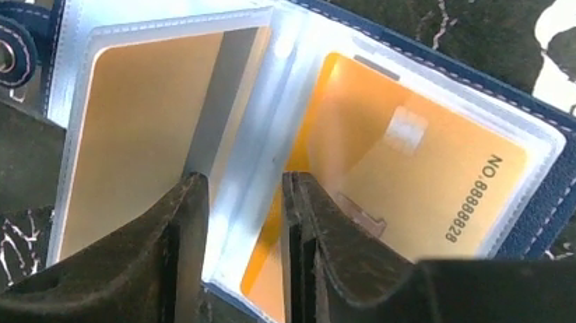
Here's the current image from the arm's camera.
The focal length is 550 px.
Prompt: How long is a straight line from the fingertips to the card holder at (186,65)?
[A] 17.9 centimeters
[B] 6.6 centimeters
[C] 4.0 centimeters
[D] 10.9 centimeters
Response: [C]

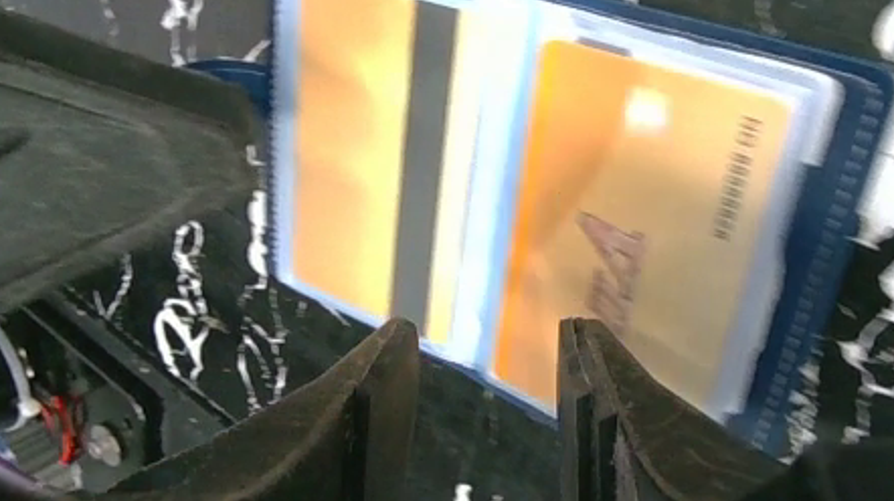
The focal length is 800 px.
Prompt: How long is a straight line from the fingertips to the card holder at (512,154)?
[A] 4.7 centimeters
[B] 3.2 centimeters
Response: [A]

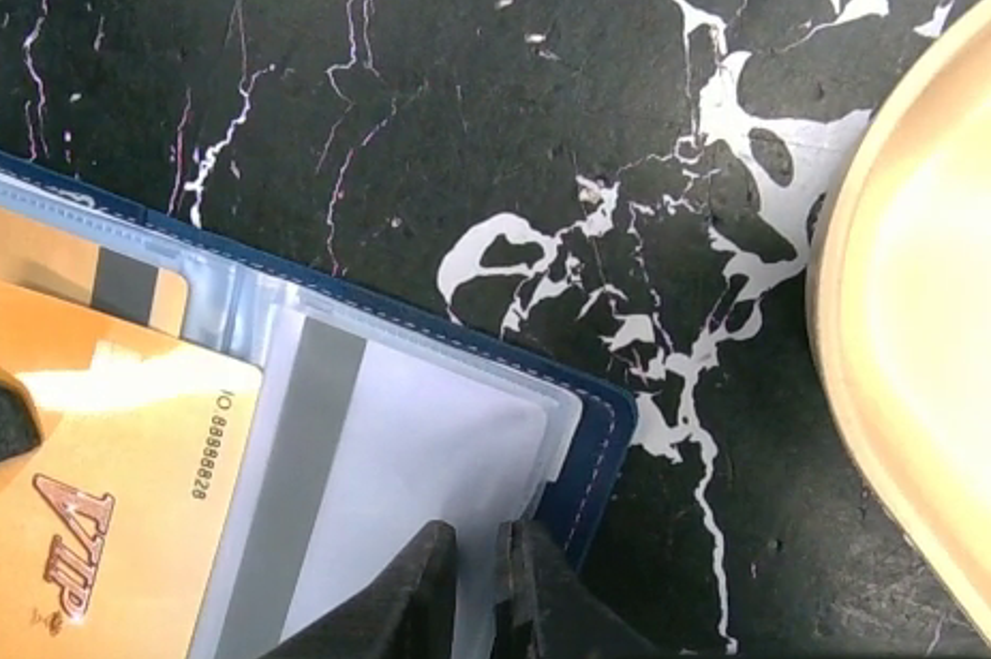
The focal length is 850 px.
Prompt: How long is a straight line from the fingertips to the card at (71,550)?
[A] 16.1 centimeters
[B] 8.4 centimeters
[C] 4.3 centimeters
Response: [B]

